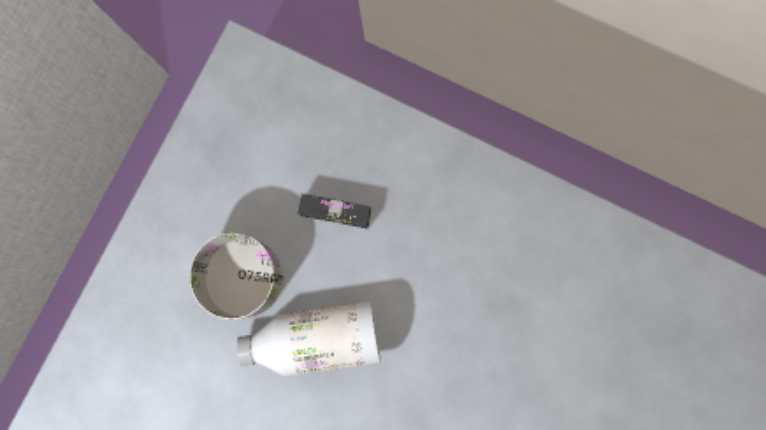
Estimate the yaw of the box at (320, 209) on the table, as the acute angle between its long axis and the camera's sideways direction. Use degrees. 11°
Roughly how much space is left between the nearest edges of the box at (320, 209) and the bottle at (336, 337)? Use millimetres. 77mm
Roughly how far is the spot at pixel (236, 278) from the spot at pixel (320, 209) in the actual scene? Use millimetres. 119mm
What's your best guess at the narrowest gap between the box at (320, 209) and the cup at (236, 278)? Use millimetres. 47mm
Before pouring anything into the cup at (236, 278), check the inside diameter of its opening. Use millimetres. 83mm
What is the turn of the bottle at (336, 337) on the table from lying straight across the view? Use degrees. 9°
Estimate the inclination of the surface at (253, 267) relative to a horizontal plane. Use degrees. 0°
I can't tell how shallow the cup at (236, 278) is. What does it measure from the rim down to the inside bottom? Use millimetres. 67mm
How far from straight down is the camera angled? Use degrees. 6°
